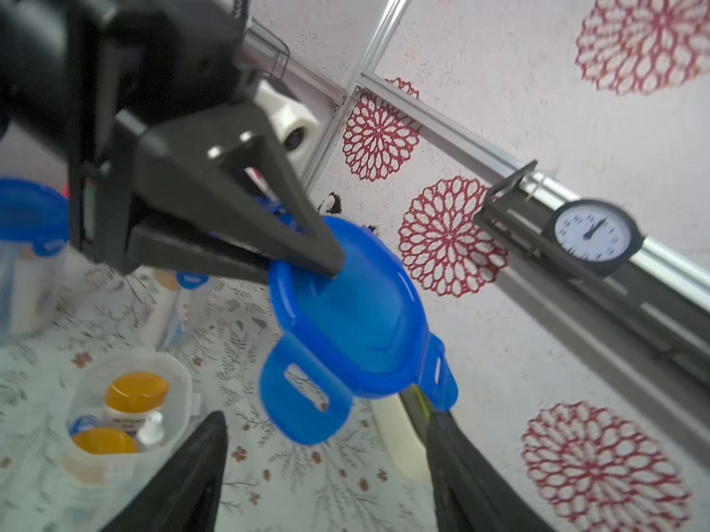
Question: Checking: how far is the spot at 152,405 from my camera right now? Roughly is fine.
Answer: 223 millimetres

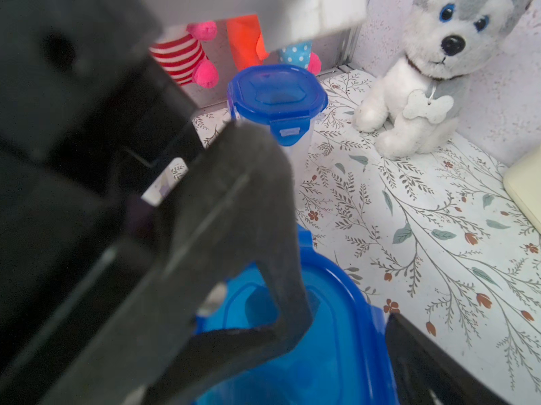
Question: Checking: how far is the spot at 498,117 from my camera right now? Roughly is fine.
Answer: 378 millimetres

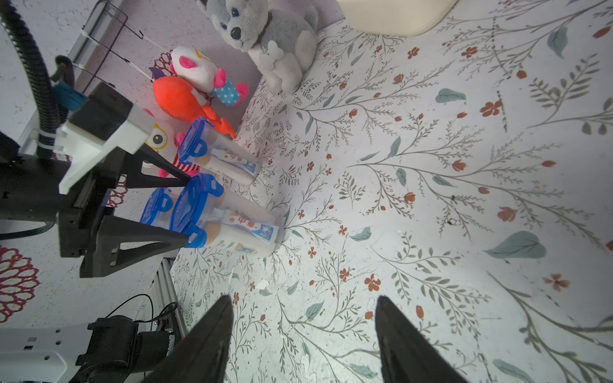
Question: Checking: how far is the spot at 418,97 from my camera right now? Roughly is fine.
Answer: 273 millimetres

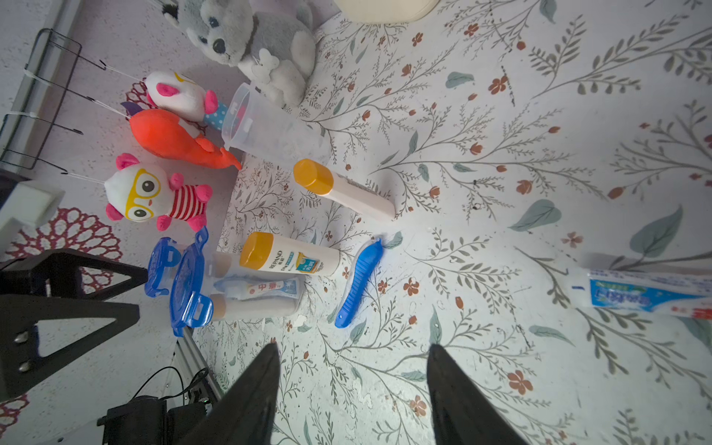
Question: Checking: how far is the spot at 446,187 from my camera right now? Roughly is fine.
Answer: 253 millimetres

